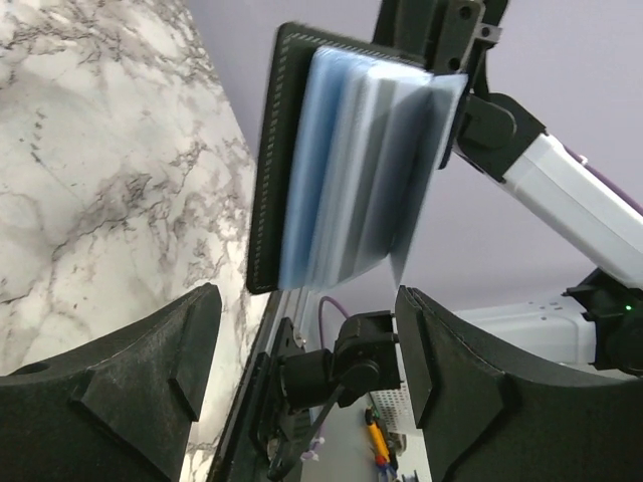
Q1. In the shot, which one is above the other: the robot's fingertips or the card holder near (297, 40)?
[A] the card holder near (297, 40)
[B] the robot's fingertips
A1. A

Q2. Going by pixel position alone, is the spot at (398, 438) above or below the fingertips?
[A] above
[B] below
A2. B

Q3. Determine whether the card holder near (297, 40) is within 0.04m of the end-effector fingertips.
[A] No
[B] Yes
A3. A

